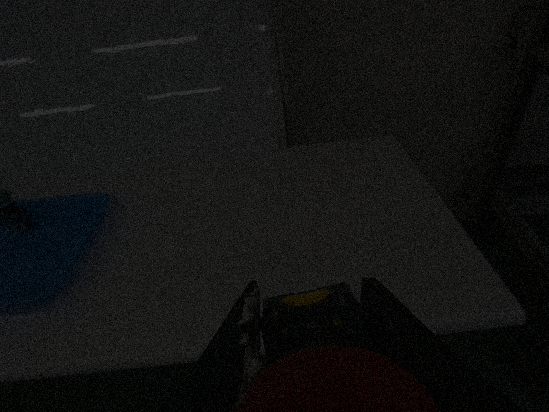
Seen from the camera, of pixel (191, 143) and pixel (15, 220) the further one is pixel (191, 143).
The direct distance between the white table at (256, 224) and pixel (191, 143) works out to 32.5 cm.
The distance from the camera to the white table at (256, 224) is 60.0 cm.
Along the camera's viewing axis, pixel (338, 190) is 65.7 cm out.
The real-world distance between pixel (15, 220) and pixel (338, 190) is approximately 58.5 cm.
